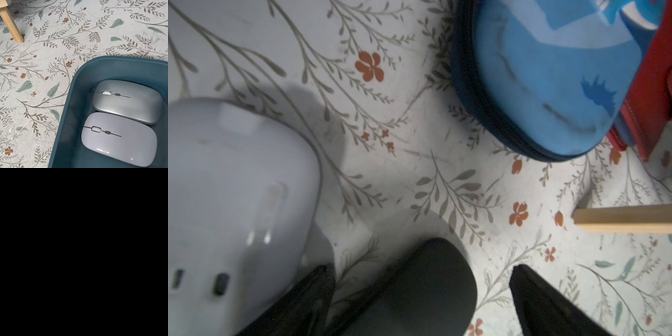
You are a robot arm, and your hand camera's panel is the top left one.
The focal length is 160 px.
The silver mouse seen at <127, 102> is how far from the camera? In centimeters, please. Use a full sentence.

The estimated depth of the silver mouse seen at <127, 102> from the camera is 24.9 centimeters.

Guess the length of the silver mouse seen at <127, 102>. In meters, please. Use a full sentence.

The overall length of the silver mouse seen at <127, 102> works out to 0.109 meters.

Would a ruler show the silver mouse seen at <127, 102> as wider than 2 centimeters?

Yes.

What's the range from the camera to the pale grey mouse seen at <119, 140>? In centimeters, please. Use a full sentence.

The estimated depth of the pale grey mouse seen at <119, 140> from the camera is 22.9 centimeters.

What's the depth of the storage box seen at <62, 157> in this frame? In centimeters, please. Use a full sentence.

The z-distance from the camera to the storage box seen at <62, 157> is 21.3 centimeters.

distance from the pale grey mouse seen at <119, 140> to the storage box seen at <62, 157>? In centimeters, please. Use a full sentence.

The straight-line distance between the pale grey mouse seen at <119, 140> and the storage box seen at <62, 157> is 8.1 centimeters.

